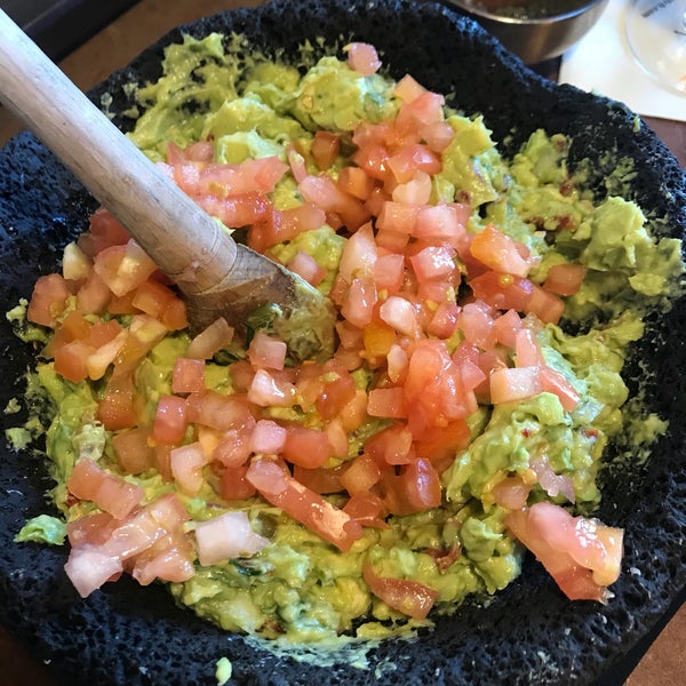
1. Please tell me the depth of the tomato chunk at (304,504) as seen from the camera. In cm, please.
33.9 centimeters.
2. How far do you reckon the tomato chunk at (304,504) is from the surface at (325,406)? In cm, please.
3.0 centimeters.
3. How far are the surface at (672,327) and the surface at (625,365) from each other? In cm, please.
1.8 centimeters.
